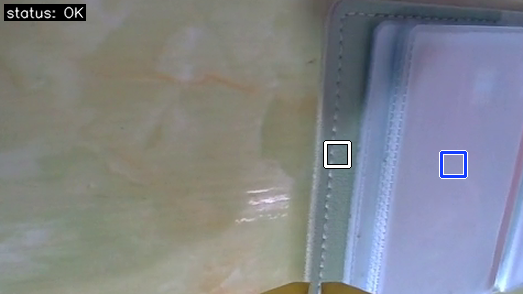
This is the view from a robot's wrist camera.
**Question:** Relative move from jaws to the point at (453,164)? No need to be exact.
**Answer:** 4 centimetres to the right; 1 centimetre up; 3 centimetres forward.

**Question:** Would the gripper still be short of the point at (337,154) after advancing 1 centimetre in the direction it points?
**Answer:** Yes.

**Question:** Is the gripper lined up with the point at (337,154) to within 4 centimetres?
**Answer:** Yes.

